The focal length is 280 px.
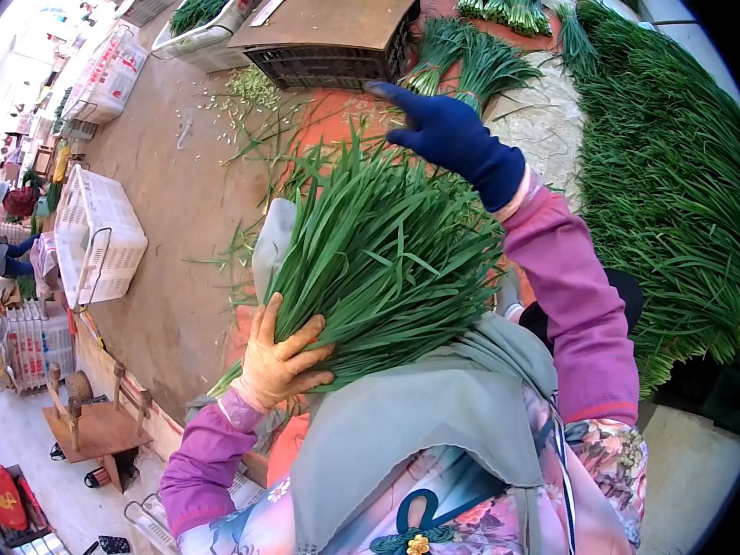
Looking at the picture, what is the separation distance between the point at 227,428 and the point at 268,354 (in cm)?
11.8

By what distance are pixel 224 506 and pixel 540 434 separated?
0.34 metres

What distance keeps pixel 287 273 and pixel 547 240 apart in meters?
0.30

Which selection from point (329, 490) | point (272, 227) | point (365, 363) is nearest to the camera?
point (329, 490)

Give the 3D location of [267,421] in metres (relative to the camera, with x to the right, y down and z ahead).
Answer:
(-0.369, 0.532, 0.898)

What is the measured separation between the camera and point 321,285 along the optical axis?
311 mm

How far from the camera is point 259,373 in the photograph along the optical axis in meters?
0.32

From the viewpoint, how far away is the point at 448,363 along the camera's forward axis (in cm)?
34.6

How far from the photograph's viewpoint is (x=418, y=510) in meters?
0.16

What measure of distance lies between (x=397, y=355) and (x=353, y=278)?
0.12 meters

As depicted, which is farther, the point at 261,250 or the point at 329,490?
the point at 261,250

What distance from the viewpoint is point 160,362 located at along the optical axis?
3.510 feet

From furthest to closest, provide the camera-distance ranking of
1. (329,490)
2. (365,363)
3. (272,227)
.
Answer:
(272,227) > (365,363) > (329,490)

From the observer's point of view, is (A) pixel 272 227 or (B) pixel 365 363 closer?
(B) pixel 365 363

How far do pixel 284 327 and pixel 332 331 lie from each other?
6.0 centimetres

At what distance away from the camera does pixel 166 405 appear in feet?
3.48

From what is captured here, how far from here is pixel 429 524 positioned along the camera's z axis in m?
0.14

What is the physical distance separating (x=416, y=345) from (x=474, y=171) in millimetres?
236

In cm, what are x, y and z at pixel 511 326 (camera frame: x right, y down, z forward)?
(23.6, 8.0, 42.4)

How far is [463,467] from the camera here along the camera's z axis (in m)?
0.19

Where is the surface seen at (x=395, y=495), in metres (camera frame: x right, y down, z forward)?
(0.026, 0.178, 0.182)

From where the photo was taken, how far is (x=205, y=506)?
197mm
